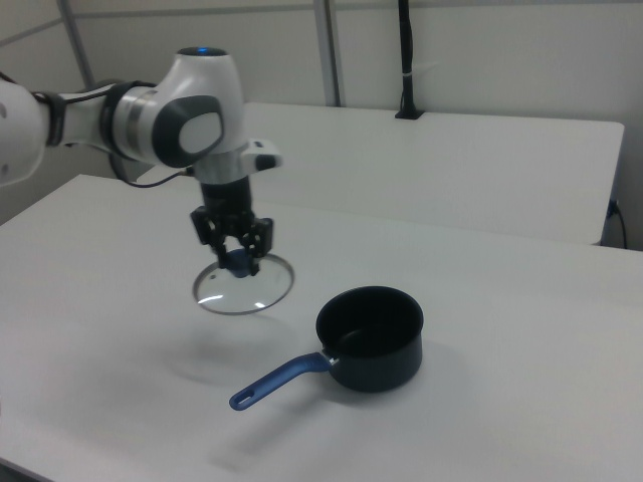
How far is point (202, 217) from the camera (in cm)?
97.0
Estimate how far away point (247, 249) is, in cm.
95.2
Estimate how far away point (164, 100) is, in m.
0.748
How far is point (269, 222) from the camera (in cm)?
92.7
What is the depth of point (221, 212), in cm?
90.1
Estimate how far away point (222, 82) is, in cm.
80.3
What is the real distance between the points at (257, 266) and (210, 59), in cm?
33.4
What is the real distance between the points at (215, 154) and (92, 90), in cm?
17.7
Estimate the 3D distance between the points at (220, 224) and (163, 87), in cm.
24.4
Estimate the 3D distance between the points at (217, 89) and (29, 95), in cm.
25.4
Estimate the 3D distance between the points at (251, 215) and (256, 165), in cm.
8.7
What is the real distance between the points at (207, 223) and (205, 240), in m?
0.028
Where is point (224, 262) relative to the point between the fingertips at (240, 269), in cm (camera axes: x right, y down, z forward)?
-2.7, -1.1, 0.4
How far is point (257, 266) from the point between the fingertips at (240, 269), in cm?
4.5
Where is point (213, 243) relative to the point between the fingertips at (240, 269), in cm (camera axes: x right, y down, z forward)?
-4.1, -4.3, -2.2
